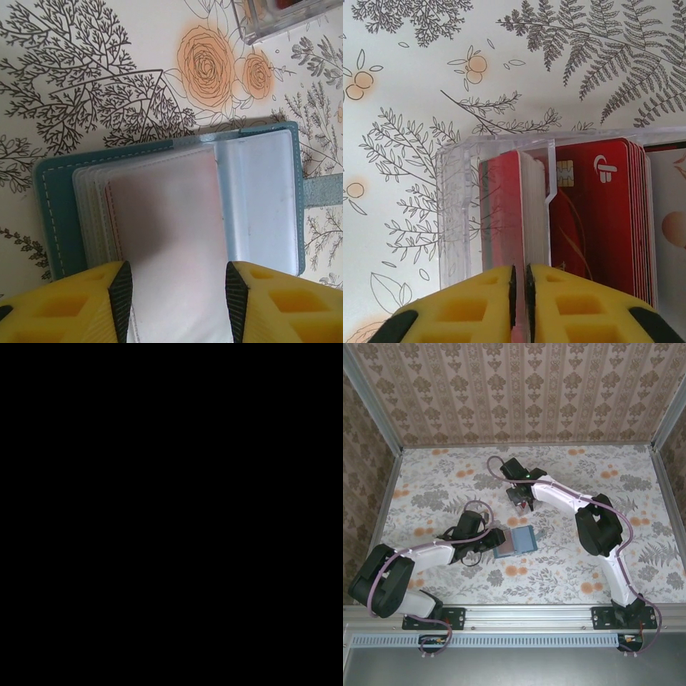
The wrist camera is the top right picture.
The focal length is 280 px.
Depth-wise, along the approach, the credit cards at pixel column 602, row 214 lies in front of the fingers by 15 mm.
The box at pixel column 460, row 214 lies roughly 67 mm from the fingertips.
For alignment with the credit cards at pixel column 602, row 214, the direction of travel is right.
For the arm to point straight at the credit cards at pixel column 602, row 214, its up/down shift in the gripper's own frame is 15 mm up.
